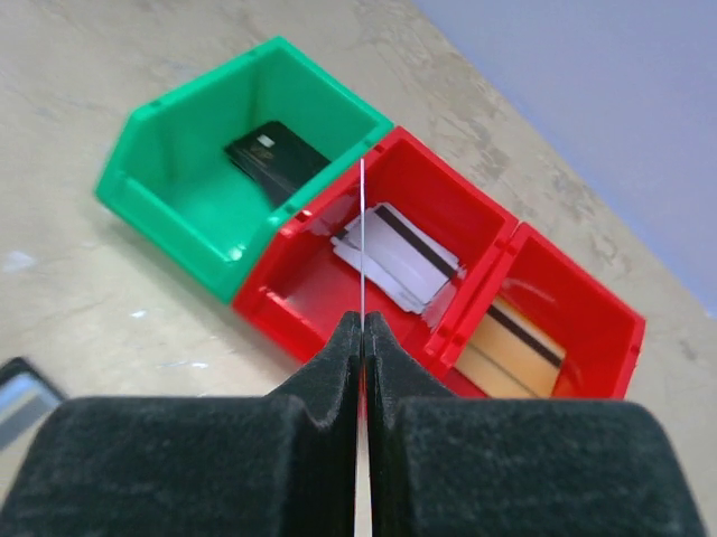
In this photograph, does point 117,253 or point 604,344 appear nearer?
point 117,253

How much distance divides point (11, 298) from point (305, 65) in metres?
0.258

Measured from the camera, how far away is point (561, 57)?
47.9cm

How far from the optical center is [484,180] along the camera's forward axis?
45.9cm

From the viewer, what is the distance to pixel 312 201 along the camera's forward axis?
28.0 cm

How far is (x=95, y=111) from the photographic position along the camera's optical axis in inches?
14.03

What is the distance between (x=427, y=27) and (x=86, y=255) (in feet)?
1.596

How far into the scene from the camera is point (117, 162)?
11.10 inches

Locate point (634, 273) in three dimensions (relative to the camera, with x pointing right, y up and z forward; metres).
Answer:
(0.287, 0.001, 0.465)

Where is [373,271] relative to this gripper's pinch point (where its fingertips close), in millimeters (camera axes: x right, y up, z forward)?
(7, 18, 202)

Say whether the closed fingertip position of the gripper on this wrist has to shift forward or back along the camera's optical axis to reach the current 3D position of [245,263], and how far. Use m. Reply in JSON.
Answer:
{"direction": "forward", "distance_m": 0.126}

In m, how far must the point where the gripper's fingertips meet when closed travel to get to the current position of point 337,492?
0.090

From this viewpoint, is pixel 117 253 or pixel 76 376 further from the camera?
pixel 117 253

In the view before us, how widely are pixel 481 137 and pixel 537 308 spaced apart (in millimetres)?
224

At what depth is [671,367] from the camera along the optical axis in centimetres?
41.8

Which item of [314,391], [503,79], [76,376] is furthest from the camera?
[503,79]

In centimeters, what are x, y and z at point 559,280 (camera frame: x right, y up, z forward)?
(14.8, -0.4, 33.5)

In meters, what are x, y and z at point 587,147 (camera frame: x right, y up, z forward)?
(0.253, 0.146, 0.499)

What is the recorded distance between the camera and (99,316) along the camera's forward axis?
0.286m

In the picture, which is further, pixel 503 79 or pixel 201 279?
pixel 503 79

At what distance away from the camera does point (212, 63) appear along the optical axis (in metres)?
0.421

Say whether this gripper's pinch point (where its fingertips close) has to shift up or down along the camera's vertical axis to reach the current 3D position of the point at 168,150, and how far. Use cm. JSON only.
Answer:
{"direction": "up", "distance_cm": 10.3}

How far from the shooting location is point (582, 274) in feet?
1.069

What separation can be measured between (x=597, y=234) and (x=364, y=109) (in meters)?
0.300

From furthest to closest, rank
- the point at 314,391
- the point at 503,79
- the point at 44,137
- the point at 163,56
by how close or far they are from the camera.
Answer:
the point at 503,79, the point at 163,56, the point at 44,137, the point at 314,391

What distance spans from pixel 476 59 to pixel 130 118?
0.437 meters
